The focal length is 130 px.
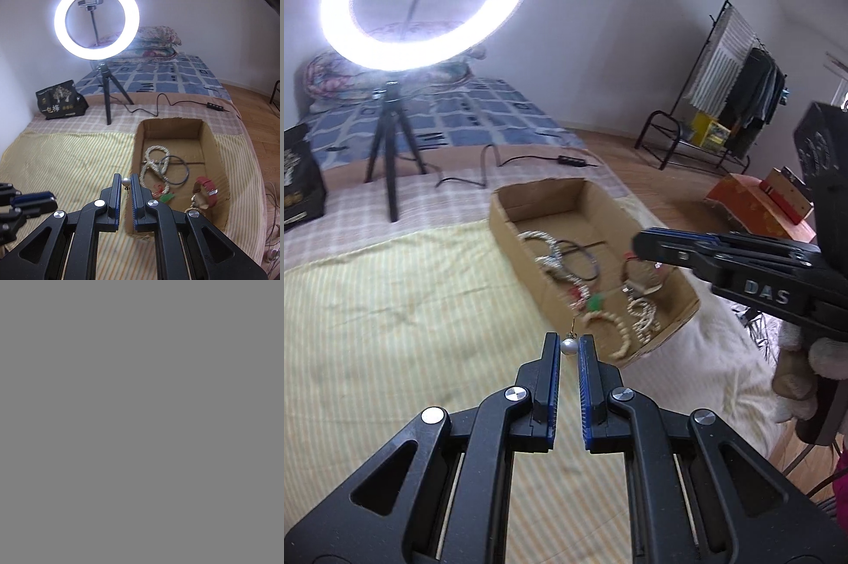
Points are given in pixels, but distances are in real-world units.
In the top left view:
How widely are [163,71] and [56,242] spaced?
92.8 centimetres

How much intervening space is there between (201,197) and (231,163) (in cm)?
13.6

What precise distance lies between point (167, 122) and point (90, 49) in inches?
11.98

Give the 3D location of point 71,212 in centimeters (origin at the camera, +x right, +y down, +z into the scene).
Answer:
(-15.0, 16.2, 23.7)

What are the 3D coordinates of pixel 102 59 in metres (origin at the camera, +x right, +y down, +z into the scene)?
(-0.104, -0.239, 0.327)

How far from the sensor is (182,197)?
0.240 metres

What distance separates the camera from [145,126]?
335mm

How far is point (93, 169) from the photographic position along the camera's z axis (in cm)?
31.5

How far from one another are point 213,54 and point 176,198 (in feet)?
5.253

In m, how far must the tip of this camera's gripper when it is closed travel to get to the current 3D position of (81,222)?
0.073

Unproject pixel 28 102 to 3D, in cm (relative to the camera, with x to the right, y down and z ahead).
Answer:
(-58.9, -21.1, 50.5)

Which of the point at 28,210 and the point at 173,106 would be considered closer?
the point at 28,210

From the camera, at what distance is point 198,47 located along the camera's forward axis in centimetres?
111.3

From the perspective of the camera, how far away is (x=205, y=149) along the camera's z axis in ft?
0.958

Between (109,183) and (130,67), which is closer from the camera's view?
(109,183)

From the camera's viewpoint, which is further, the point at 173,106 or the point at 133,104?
the point at 133,104

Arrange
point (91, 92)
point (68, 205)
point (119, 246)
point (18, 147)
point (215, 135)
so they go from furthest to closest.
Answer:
point (91, 92) > point (18, 147) > point (215, 135) > point (68, 205) > point (119, 246)

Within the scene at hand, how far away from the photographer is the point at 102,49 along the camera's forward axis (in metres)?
0.300

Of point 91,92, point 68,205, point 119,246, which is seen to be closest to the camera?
point 119,246

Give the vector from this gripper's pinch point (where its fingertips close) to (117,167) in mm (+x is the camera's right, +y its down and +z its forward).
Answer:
(-41, 27, 181)

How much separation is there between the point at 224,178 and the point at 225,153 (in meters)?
0.122

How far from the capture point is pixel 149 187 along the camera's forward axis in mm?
264

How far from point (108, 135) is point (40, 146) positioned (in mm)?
276

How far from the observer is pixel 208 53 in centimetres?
112.4

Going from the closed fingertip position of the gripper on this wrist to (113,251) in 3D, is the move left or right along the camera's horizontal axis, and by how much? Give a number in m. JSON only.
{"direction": "left", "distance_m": 0.031}

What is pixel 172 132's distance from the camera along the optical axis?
1.104 feet

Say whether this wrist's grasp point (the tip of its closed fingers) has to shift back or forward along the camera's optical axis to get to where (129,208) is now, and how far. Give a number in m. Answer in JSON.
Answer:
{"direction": "forward", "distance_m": 0.068}
